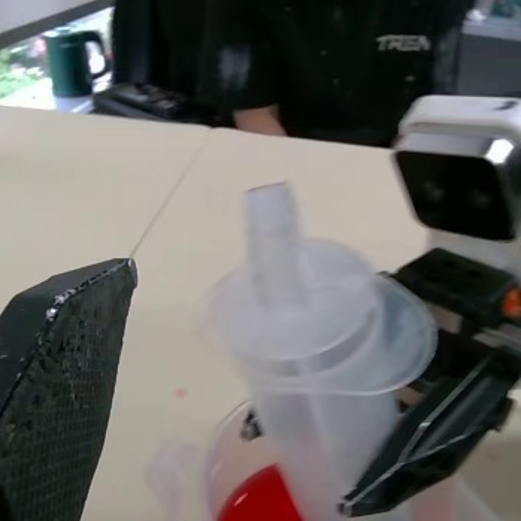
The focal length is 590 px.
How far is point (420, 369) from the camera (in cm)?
15.1
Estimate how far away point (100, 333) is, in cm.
8.7
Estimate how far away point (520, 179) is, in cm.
18.9
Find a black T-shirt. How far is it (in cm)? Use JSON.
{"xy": [330, 27], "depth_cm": 90.8}
